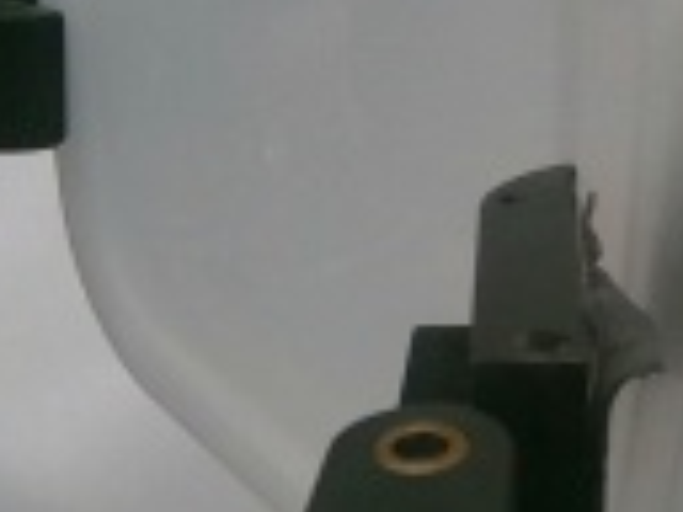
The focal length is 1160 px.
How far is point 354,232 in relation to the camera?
172 millimetres

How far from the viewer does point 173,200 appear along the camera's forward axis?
0.661ft

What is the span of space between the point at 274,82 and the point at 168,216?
3.9cm

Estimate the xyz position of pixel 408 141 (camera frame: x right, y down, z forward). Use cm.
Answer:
(0.9, -1.5, 15.6)

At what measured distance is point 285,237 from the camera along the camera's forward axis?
18.4cm

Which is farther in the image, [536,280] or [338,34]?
[338,34]

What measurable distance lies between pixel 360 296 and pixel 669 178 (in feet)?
0.245

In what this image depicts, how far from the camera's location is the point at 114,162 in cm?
20.7

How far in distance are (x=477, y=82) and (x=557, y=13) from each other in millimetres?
21

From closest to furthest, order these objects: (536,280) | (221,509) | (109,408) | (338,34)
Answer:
(536,280) → (338,34) → (221,509) → (109,408)

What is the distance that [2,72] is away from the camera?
0.189 m

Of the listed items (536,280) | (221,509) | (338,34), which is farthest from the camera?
(221,509)

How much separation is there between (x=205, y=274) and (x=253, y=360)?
0.055ft

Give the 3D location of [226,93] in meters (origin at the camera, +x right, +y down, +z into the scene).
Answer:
(-0.017, -0.025, 0.183)

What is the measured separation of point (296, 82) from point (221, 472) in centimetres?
20.6

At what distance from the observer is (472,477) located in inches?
2.57

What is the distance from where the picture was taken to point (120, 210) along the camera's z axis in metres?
0.213

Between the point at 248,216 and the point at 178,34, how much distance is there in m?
0.030

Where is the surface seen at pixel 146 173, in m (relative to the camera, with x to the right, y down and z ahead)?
(-0.032, -0.014, 0.203)

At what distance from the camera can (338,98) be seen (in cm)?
16.6

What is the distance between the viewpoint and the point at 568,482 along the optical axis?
0.247 feet

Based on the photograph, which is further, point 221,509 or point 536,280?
point 221,509

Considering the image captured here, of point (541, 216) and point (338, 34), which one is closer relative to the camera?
point (541, 216)
